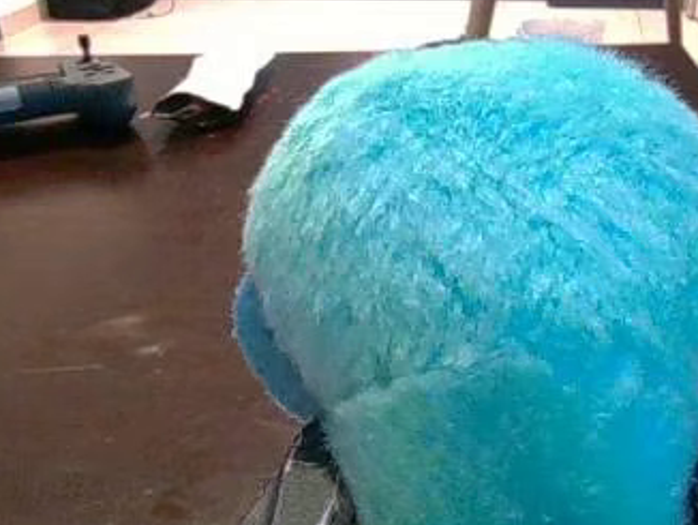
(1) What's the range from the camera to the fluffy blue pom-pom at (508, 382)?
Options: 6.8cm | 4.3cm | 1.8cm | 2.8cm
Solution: 6.8cm
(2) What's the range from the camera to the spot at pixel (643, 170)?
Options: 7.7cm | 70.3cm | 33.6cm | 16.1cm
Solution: 7.7cm
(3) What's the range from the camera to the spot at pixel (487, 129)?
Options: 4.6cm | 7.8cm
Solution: 7.8cm
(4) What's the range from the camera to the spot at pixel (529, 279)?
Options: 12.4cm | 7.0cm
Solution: 7.0cm
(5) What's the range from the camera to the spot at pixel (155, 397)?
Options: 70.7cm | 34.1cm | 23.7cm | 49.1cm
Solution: 34.1cm
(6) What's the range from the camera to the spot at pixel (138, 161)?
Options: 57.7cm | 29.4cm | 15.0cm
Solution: 57.7cm
